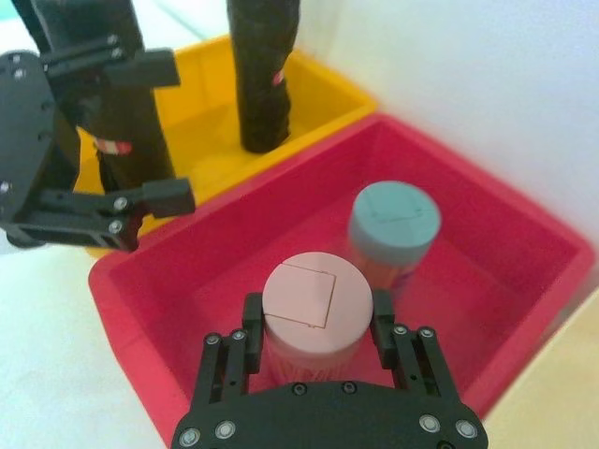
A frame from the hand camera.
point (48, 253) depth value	271 mm
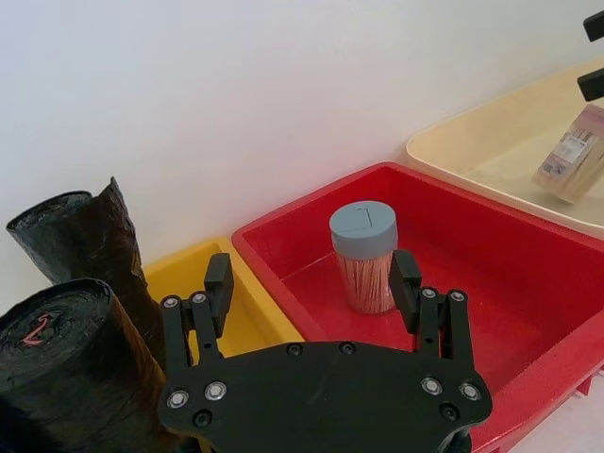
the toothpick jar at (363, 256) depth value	286 mm
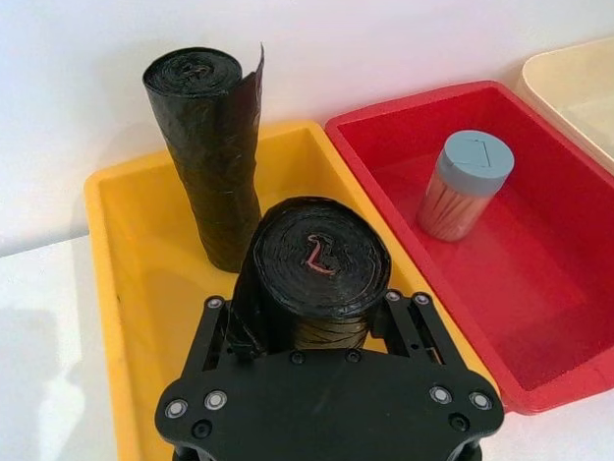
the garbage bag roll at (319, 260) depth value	138 mm
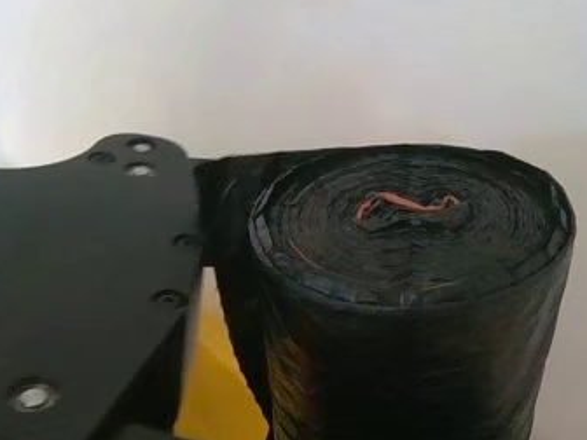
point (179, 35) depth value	368 mm
